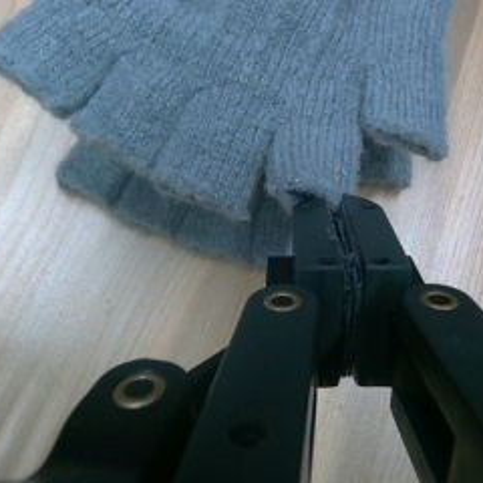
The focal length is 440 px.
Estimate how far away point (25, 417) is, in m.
0.128
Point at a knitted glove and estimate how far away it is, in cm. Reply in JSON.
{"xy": [234, 91], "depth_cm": 11.8}
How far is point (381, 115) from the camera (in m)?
0.114
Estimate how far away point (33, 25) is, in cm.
12.1
